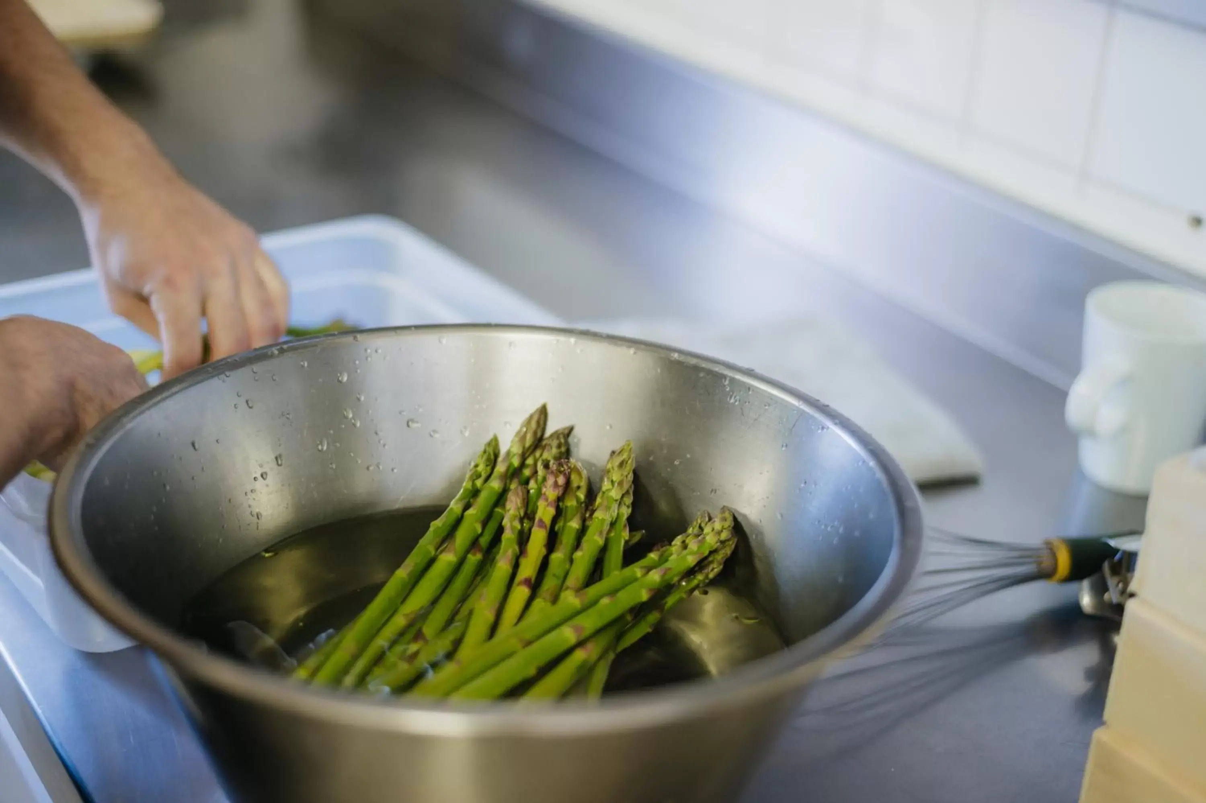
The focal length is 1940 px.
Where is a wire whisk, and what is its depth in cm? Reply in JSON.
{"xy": [995, 570], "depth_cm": 110.5}
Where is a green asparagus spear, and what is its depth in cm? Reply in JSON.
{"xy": [571, 610], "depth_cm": 89.2}
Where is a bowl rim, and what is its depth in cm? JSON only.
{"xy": [502, 710], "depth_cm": 73.4}
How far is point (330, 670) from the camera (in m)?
0.876
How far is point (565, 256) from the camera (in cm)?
162.7
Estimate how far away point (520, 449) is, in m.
1.013
